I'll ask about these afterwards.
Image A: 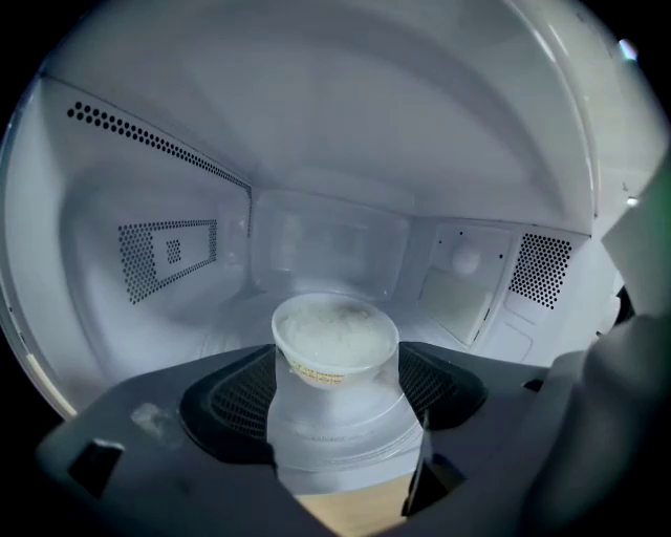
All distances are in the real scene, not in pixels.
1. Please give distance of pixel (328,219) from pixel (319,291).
Somewhere around 11.7 centimeters.
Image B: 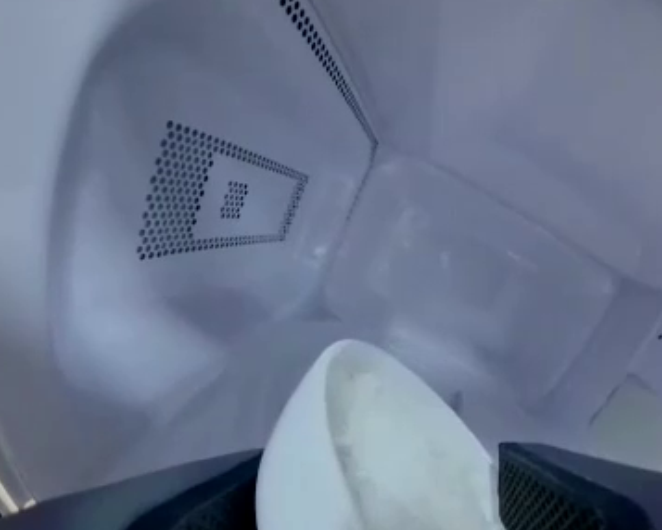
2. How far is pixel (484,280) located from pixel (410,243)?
Straight line: 7.7 centimeters.
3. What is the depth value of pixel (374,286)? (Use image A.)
I'd estimate 28.0 centimeters.
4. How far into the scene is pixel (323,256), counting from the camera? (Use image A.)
I'd say 25.4 centimeters.
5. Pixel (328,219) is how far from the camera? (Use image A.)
That's 23.8 centimeters.
